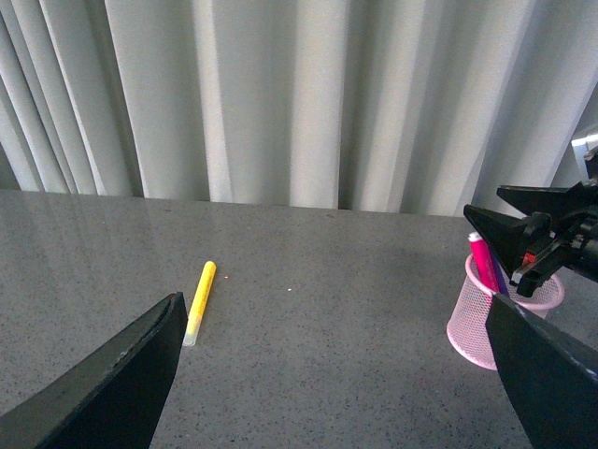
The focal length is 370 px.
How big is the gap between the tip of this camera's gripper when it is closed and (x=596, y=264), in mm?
258

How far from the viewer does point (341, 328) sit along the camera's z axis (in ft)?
1.402

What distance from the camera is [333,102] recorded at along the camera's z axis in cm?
56.1

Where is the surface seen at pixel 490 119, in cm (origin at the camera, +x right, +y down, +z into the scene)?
(29.2, -16.9, 56.6)

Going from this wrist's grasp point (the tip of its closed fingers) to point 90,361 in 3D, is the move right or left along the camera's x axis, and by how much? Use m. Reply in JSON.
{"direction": "left", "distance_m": 0.049}

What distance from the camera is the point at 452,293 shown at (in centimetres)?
49.0

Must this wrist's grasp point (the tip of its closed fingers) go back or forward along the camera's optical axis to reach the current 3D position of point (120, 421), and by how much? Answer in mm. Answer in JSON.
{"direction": "back", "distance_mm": 31}

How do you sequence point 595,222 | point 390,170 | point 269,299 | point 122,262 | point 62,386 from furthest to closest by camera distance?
point 390,170 > point 122,262 > point 269,299 > point 595,222 > point 62,386

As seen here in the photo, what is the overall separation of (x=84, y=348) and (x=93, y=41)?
0.447 meters

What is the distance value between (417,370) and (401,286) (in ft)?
0.444

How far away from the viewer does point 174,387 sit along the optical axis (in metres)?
0.354

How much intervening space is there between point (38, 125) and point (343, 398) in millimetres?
623

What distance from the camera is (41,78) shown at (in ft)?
1.783

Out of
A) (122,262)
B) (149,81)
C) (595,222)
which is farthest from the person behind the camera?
(149,81)

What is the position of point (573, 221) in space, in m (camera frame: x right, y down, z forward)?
(0.210, -0.007, 0.283)

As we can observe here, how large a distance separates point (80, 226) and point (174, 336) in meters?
0.595

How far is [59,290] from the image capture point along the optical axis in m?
0.463

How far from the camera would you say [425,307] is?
46.5 cm

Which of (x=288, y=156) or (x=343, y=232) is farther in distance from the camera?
(x=288, y=156)

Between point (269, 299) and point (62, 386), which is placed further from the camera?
point (269, 299)

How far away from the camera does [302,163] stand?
63.4 cm

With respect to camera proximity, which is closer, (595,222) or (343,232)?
(595,222)

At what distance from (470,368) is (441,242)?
9.83 inches

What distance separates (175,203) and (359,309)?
0.394 metres

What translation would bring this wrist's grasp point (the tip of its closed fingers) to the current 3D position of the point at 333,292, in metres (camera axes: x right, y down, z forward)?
(0.035, 0.059, 0.379)

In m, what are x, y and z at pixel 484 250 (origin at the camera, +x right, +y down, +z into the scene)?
(0.171, 0.019, 0.342)

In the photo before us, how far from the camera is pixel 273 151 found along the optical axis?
25.45 inches
